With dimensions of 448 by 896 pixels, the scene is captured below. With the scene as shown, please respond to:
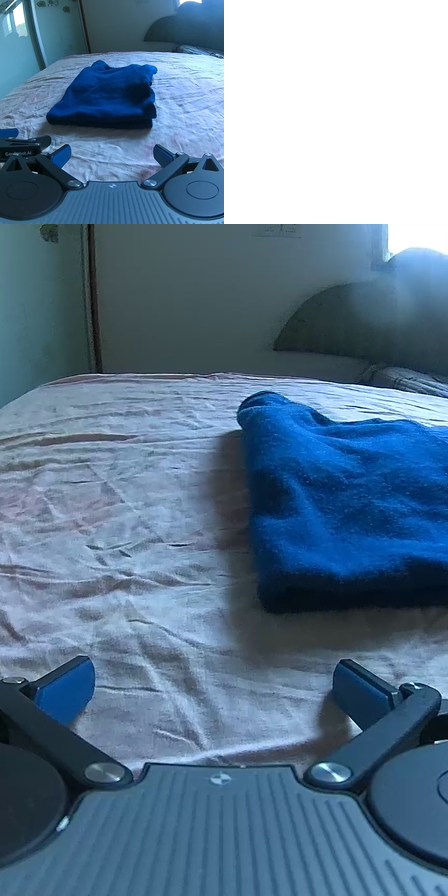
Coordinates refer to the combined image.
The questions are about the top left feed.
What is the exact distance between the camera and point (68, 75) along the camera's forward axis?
0.478 meters

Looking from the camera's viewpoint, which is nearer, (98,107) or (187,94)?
(98,107)

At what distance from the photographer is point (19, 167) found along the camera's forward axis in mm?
68

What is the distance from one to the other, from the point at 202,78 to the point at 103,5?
1.539 m

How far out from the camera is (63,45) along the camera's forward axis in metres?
1.163

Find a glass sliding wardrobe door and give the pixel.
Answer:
(2, 52)

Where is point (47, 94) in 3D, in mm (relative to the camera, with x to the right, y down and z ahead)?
(-207, -57, 371)

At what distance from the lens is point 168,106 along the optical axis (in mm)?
240

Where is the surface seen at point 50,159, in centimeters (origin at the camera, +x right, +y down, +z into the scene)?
(-4.7, 3.6, 8.6)

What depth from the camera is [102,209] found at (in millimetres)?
39

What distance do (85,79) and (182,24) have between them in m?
1.436

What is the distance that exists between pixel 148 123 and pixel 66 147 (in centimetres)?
13.2

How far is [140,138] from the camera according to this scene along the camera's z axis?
0.188 m

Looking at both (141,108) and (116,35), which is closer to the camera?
(141,108)

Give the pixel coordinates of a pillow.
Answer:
(196, 50)

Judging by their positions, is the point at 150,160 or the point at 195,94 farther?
the point at 195,94

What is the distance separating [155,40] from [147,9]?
15.98 inches

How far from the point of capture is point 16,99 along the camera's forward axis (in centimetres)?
38.5

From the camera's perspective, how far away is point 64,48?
1203 millimetres
